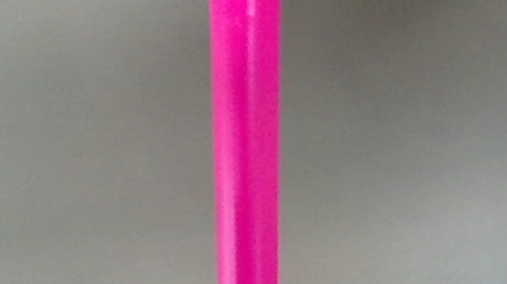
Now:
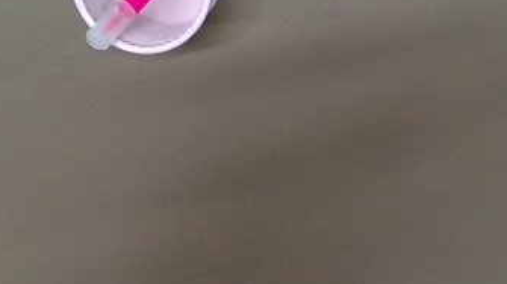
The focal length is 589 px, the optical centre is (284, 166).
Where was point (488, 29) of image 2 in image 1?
out of view
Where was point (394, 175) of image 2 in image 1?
hidden
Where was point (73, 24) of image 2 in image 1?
out of view
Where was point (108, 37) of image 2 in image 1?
out of view
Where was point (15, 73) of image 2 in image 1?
out of view
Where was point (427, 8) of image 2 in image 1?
out of view
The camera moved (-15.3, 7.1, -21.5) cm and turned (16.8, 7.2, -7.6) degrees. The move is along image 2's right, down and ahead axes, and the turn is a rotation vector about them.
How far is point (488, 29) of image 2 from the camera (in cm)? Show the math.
In image 1: out of view, so can't triangulate
Depth by eye ~ 47.4 cm
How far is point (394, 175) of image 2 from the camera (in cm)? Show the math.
In image 1: hidden, so can't triangulate
Depth by eye ~ 51.9 cm
